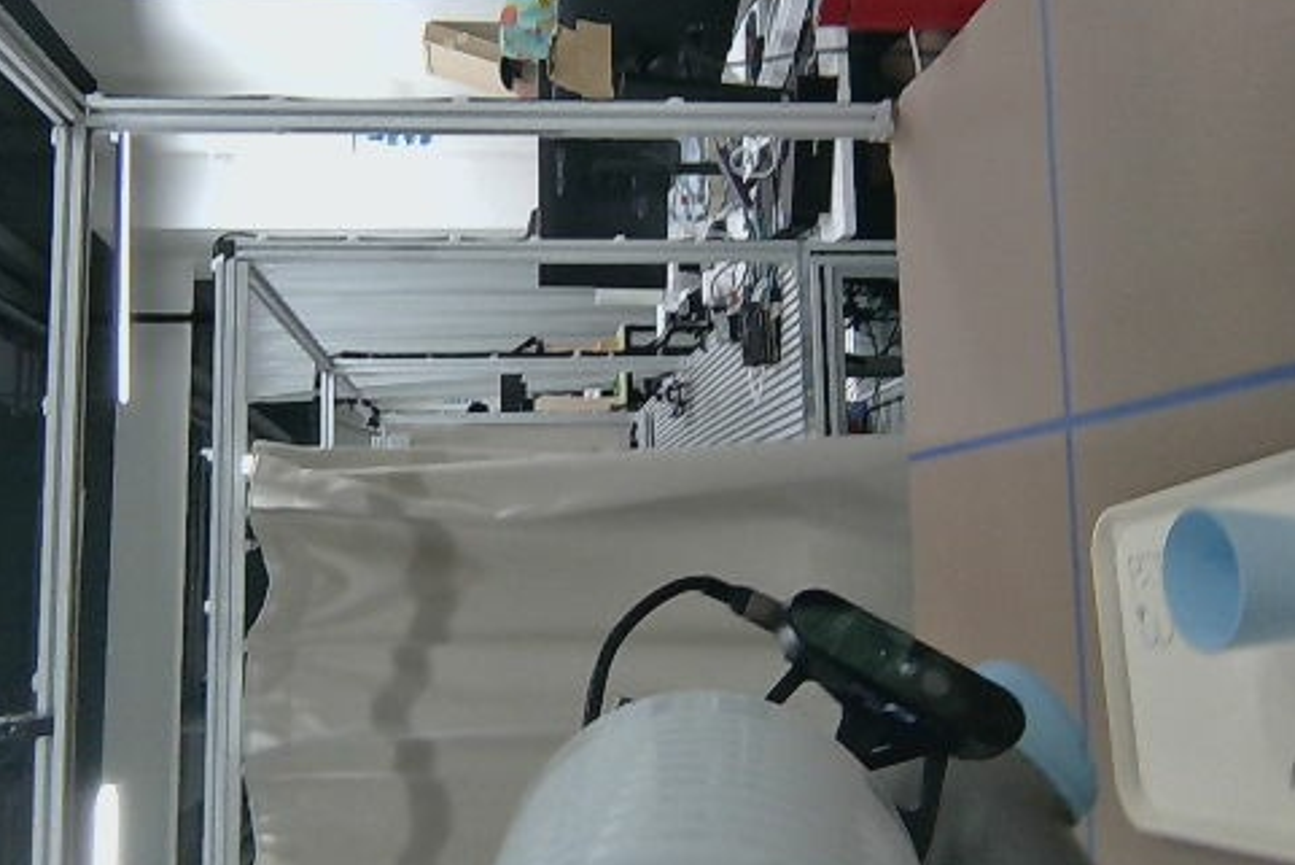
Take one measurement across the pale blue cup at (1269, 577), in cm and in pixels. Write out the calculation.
Real size ≈ 6.6 cm
Endpoints: (1269, 516), (1269, 639)
Apparent size = 639 - 516 = 123 px
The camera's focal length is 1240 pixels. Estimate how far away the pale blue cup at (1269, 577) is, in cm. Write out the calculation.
Distance = focal length * real size / apparent size = 1240 * 6.6 / 123 = 66.5 cm
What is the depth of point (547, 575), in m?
1.542
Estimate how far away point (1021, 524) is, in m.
1.032
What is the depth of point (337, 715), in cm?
154.6
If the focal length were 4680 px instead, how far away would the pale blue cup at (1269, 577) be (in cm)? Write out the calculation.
Distance = focal length * real size / apparent size = 4680 * 6.6 / 123 = 251.1 cm
